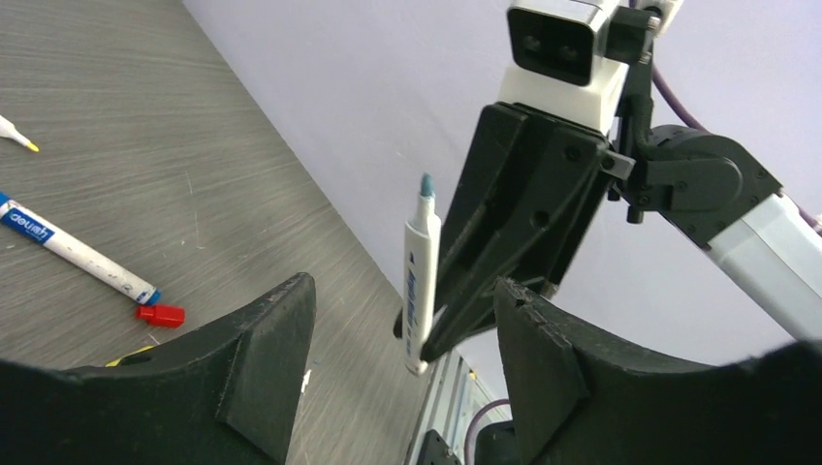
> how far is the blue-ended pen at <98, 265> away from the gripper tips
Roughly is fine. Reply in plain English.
The gap from the gripper tips to the blue-ended pen at <98, 265> is around 11 in.
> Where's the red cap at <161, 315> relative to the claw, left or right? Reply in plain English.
With respect to the fingers, the red cap at <161, 315> is located on the left.
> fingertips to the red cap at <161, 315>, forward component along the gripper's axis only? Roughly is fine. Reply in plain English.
Looking down the gripper's axis, the fingertips are behind the red cap at <161, 315> by 3 in.
